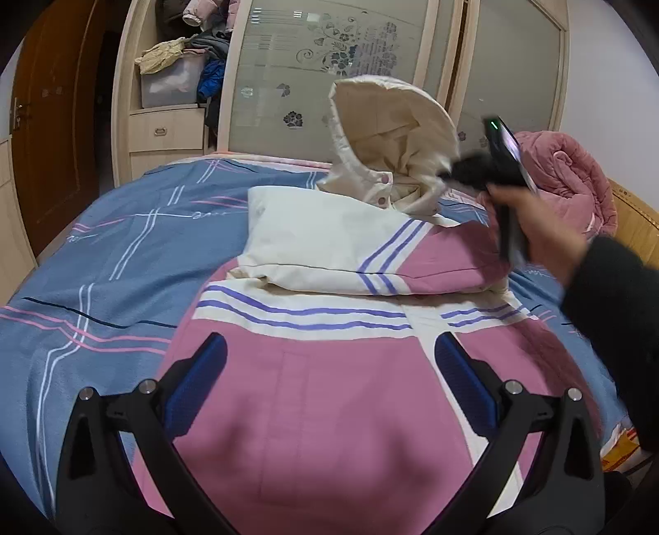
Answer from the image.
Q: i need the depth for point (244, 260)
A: 28.5 cm
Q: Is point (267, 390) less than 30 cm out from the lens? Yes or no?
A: yes
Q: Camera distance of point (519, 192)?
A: 23.4 cm
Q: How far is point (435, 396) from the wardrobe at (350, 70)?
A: 108.5 cm
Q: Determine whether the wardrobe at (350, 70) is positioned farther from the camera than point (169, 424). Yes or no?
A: yes
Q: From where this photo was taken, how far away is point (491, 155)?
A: 25.4 cm
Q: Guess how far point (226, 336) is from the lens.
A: 20.2 cm
